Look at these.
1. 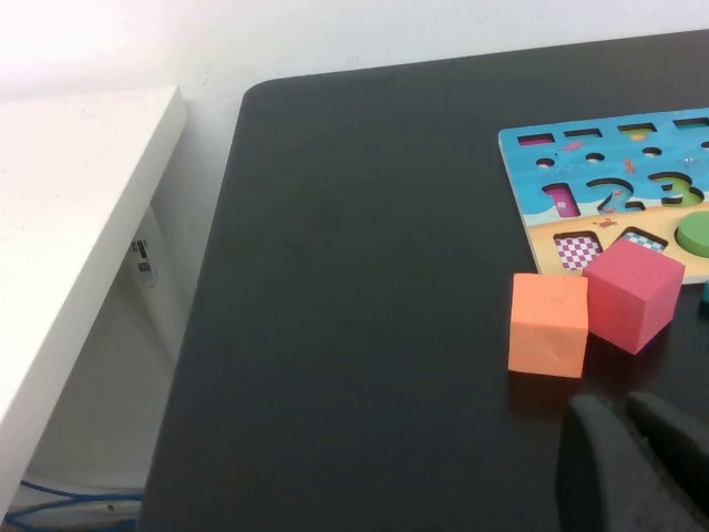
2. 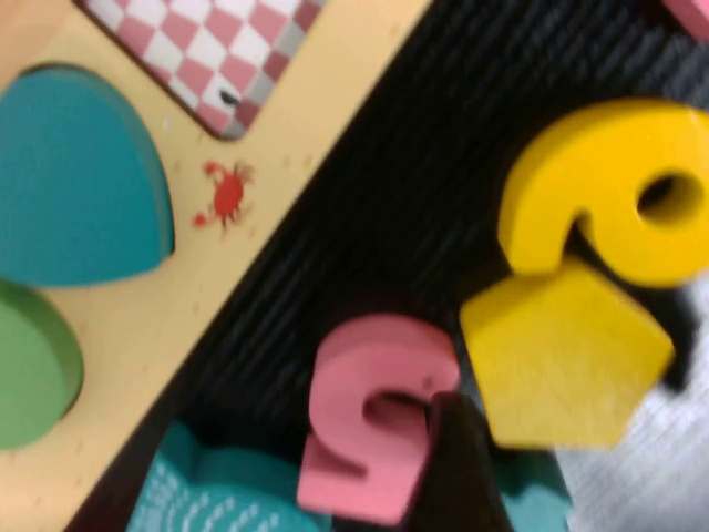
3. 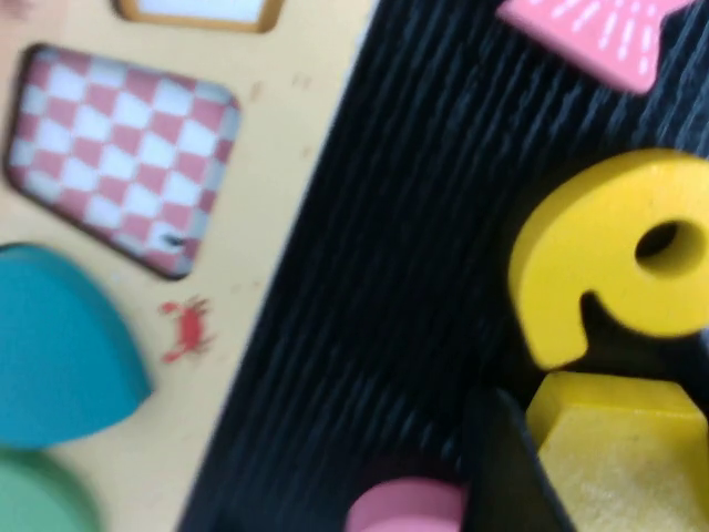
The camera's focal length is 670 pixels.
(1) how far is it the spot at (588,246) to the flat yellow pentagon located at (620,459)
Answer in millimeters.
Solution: 34 millimeters
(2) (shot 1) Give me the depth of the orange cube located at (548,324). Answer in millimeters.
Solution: 330 millimeters
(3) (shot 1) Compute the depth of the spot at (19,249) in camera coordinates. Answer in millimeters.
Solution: 490 millimeters
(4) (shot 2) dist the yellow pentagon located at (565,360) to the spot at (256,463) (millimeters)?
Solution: 63 millimeters
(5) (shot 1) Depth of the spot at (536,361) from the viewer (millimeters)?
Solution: 345 millimeters
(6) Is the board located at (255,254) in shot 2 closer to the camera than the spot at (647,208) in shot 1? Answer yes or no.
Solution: yes
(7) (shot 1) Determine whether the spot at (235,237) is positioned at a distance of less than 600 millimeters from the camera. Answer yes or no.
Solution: yes
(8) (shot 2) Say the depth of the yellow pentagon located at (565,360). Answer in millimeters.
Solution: 116 millimeters
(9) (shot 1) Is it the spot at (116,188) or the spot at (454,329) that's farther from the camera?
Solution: the spot at (116,188)
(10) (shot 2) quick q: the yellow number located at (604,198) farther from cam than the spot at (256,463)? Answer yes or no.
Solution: no
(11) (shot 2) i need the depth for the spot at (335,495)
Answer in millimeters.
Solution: 126 millimeters
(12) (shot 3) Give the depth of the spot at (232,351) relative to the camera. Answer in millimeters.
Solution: 117 millimeters
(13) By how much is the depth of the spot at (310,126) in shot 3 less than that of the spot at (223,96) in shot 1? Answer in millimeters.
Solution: 610 millimeters
